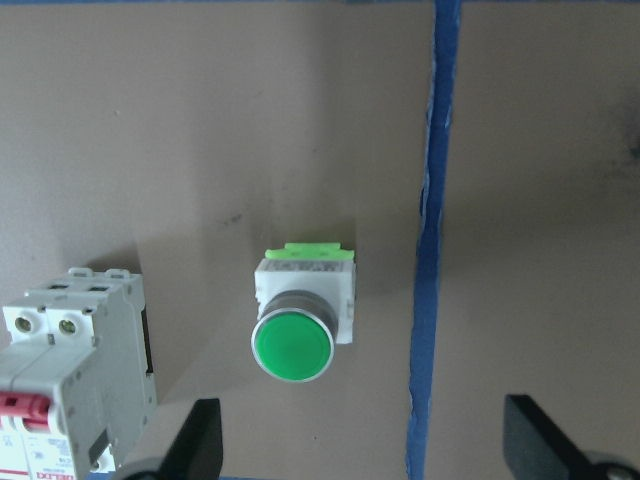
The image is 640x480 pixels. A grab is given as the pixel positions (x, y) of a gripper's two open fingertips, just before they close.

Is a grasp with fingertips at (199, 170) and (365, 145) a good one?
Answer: No

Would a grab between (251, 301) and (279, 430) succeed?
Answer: No

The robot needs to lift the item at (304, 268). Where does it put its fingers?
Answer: [[214, 287], [398, 324]]

